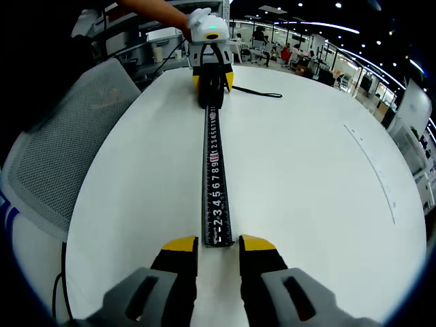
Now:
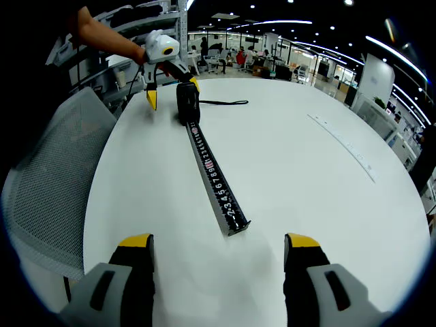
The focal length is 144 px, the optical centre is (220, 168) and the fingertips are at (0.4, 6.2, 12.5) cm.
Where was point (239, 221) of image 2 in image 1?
[223, 235]
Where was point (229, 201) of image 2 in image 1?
[221, 208]
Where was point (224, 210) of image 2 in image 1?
[211, 218]
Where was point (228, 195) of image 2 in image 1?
[222, 200]
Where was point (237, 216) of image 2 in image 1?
[223, 230]
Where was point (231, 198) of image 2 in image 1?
[224, 205]
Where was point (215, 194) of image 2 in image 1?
[208, 195]
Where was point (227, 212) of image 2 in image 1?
[214, 221]
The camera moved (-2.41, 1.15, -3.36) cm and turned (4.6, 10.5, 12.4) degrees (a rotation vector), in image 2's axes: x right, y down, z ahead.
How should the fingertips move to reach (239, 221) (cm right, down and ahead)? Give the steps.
Same point in image 1: (223, 235)
Lens distortion: small
With the camera's turn undone = (223, 235) rotated by (-4.6, -10.5, -12.4) degrees = (213, 250)
Parallax in y = 250 - 221 = 29 px
Pixels from centre = 250 - 168 = 82 px
Depth = (focal length * move down - pixels from centre * move ahead) / parallax = (144 * 1.15 - 82 * (-3.36)) / 29 = (165.6 - (-275.52)) / 29 = 441.12 / 29 = 15.2 cm
Right of the camera ~ 2.1 cm
Down from the camera ~ 5.9 cm
From the fingertips = (right, down, depth) - fingertips = (2.1, 5.9, 15.2) - (0.4, 6.2, 12.5) = (1.7, -0.3, 2.7) cm
Would closing now pinch that exact spot? no
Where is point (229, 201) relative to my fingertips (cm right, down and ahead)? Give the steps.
Same point in image 1: (221, 208)
Lens distortion: small
With the camera's turn undone = (221, 208) rotated by (-4.6, -10.5, -12.4) degrees = (204, 223)
Parallax in x = 204 - 229 = -25 px
Pixels from centre = 204 - 220 = -16 px
Depth = (focal length * move right - pixels from centre * move ahead) / parallax = (144 * (-2.41) - (-16) * (-3.36)) / (-25) = (-347.04 - 53.76) / (-25) = -400.8 / (-25) = 16.0 cm
Right of the camera = (x - centre x) * depth / focal length = (229 - 220) * 16.0 / 144 = 1.0 cm
Down from the camera = (y - centre y) * depth / focal length = (201 - 168) * 16.0 / 144 = 3.7 cm
From the fingertips = (right, down, depth) - fingertips = (1.0, 3.7, 16.0) - (0.4, 6.2, 12.5) = (0.6, -2.5, 3.5) cm
Would closing now pinch that exact spot? no
